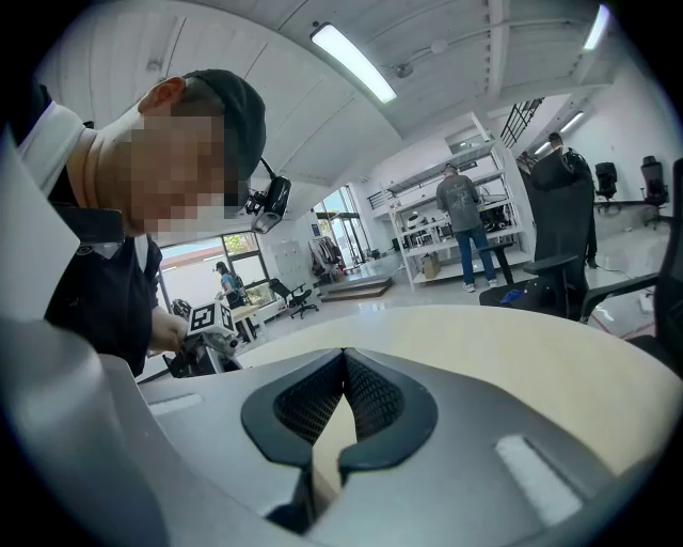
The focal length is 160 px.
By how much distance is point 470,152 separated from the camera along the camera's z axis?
164.8cm

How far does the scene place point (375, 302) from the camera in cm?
290.1

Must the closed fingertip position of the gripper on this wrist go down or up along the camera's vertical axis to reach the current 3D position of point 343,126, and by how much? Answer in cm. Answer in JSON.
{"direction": "up", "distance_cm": 233.4}

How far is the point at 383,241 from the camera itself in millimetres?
5478

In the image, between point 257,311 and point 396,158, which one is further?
point 396,158

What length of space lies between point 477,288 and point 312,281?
4.27m

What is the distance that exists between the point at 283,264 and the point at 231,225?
1769mm

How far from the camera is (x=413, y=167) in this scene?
5.78 m

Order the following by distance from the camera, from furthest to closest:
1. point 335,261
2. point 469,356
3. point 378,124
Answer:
point 335,261, point 378,124, point 469,356

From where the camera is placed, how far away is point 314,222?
17.461 feet

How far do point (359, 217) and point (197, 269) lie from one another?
16.410 feet

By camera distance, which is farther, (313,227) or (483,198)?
(313,227)

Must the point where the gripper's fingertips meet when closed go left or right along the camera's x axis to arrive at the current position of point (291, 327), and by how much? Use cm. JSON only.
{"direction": "left", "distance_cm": 103.4}

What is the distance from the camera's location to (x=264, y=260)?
14.652ft

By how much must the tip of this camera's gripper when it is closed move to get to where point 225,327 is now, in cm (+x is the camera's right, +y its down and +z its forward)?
(-21.4, 5.1, 15.2)

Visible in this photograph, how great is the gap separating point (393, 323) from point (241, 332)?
12.748 feet

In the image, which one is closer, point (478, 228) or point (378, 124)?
point (478, 228)

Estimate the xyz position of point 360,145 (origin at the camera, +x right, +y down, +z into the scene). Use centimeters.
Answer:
(34.8, -244.6, 264.0)

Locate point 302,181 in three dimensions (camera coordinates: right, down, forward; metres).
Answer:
(-0.836, -1.928, 3.090)

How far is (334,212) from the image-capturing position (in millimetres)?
5093

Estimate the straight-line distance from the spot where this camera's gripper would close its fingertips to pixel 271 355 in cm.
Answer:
47.9

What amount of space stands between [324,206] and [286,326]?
3795 mm

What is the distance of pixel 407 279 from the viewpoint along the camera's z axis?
3432mm

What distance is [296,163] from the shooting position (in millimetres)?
2645

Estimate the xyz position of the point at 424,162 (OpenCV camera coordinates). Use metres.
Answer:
(3.548, -4.736, 5.751)

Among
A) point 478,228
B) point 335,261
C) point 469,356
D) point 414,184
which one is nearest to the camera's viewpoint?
point 469,356

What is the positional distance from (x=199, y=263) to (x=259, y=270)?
1657mm
